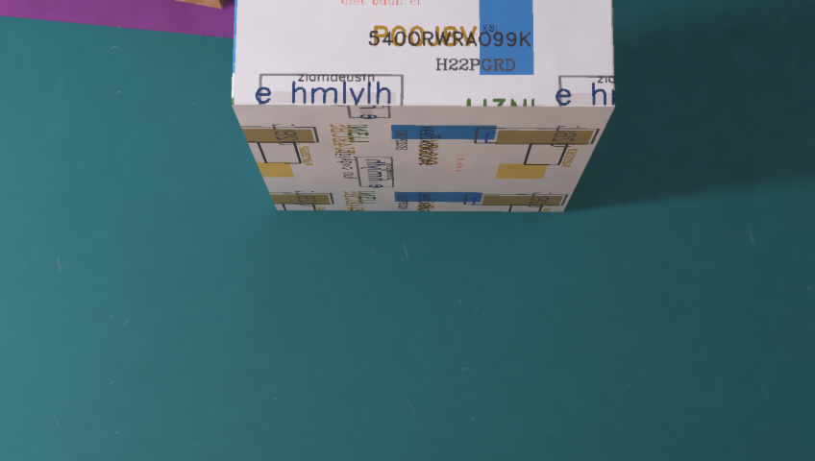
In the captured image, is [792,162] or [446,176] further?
[792,162]

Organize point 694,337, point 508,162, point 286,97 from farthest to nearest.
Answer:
point 694,337 → point 508,162 → point 286,97

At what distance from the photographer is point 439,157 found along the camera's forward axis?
71.1 centimetres

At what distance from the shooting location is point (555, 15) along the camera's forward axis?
63.1 centimetres

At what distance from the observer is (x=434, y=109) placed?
0.63m

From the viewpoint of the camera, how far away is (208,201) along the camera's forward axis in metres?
0.84

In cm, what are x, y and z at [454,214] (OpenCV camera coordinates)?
(2.8, -1.0, 83.5)

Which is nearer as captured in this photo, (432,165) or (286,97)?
(286,97)

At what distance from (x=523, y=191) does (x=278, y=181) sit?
139 mm

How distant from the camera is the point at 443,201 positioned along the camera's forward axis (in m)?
0.81

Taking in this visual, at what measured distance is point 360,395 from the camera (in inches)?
32.01

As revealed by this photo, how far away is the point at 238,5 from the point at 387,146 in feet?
0.36

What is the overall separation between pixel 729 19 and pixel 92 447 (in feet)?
1.53

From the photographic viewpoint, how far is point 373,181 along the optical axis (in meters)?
0.76

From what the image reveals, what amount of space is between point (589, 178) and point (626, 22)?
103 millimetres

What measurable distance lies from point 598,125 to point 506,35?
2.52 inches

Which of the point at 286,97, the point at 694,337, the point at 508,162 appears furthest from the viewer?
the point at 694,337

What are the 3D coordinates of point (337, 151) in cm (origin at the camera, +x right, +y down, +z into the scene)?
(-3.5, -4.0, 70.1)

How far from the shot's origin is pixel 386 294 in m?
0.82

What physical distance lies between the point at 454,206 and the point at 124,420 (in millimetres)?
232

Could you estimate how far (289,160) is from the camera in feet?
2.36

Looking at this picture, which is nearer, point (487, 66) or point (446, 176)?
point (487, 66)

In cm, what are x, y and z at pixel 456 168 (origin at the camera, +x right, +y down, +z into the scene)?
(2.6, -3.3, 73.4)
